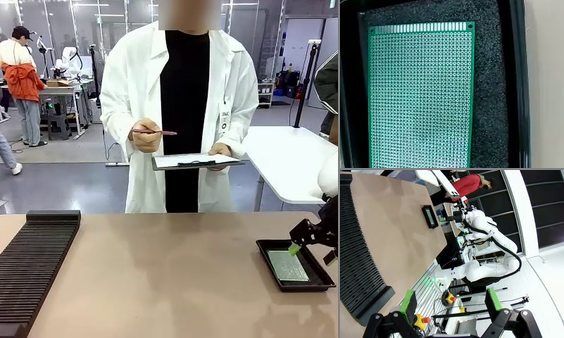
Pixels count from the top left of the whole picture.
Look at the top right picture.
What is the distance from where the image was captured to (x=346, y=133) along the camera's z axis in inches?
7.90

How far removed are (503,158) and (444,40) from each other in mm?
91

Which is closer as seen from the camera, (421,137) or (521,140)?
(521,140)

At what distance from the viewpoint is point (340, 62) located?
0.201 meters

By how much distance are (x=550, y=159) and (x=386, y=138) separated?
0.407 feet

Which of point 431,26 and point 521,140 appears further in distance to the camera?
point 431,26

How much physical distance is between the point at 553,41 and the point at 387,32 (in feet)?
0.393

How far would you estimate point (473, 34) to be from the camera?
19.7 centimetres

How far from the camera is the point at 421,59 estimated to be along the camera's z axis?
0.205m

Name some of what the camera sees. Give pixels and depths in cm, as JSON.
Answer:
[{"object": "black tray", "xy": [340, 117], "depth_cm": 19.9}, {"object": "PCB", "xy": [419, 105], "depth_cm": 20.6}]

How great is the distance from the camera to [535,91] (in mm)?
199

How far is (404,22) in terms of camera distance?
0.689 feet

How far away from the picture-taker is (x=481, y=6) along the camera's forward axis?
0.643 feet

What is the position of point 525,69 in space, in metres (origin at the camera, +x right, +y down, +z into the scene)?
(0.046, -0.010, 0.180)

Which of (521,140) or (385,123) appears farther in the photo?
(385,123)

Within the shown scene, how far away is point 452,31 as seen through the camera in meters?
0.200

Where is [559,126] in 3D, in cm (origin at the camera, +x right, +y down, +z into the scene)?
(7.8, 2.8, 19.7)

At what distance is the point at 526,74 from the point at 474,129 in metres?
0.053
